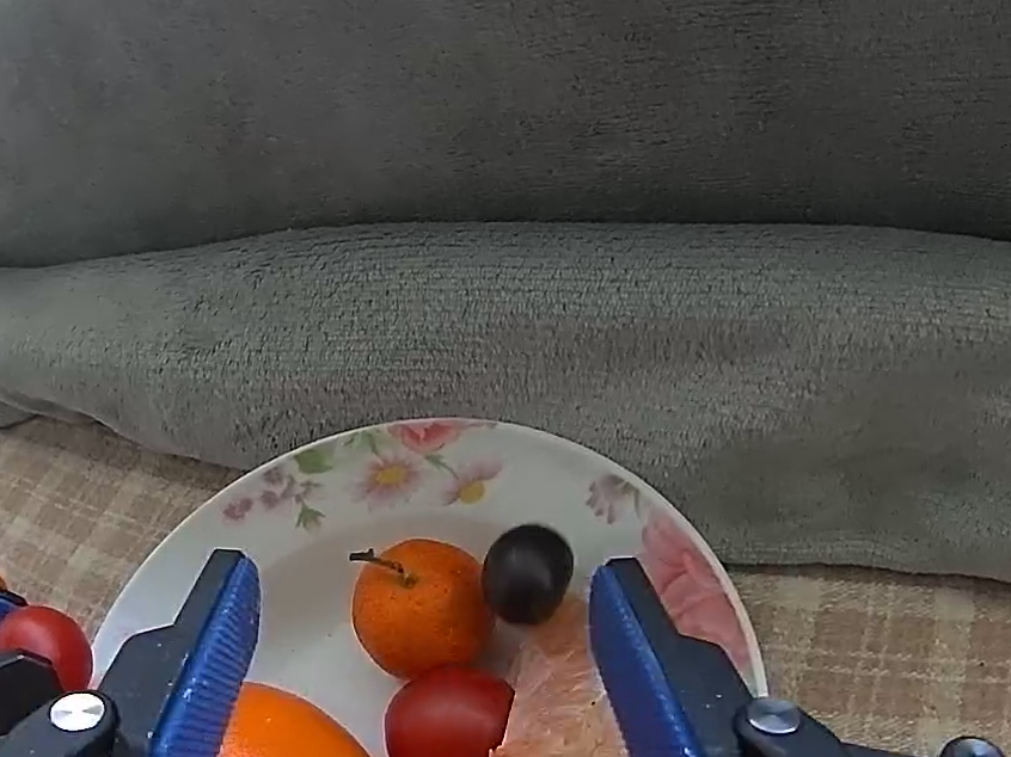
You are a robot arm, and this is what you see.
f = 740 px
Relative to the red cherry tomato at column 43, row 646, which way is the floral plate at column 665, row 539 in the photo: right or left? right
Find the small mandarin at column 420, row 607 in the image. Is the floral plate at column 665, row 539 to the right or left of it? right
With the dark plum at column 529, row 574 as the reference, is the red cherry tomato at column 43, row 646 to its left or right in the image? left
